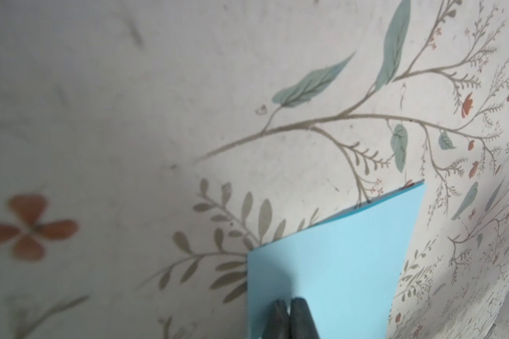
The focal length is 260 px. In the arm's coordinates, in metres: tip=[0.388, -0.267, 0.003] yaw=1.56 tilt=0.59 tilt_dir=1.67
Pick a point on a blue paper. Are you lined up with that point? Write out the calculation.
Blue paper: at (335, 264)
Where the gripper would land: (282, 305)
Gap right in the picture ≈ 0.026 m
Gap up in the picture ≈ 0.005 m
Picture right, in the arm's axes = (cos(yaw), sin(yaw)) = (cos(1.56), sin(1.56)) = (0.011, 1.000)
Picture up, in the arm's axes = (-sin(yaw), cos(yaw)) = (-1.000, 0.011)
Move = gap right × picture right + gap up × picture up = 0.026 × (0.011, 1.000) + 0.005 × (-1.000, 0.011) = (-0.005, 0.026) m
New position = tip + move = (0.388, -0.267) + (-0.005, 0.026) = (0.383, -0.241) m
Length of the move = √((-0.005)² + 0.026²) = 0.026 m
Lined up (within 0.02 m)? 0.026 ≥ 0.02, so no
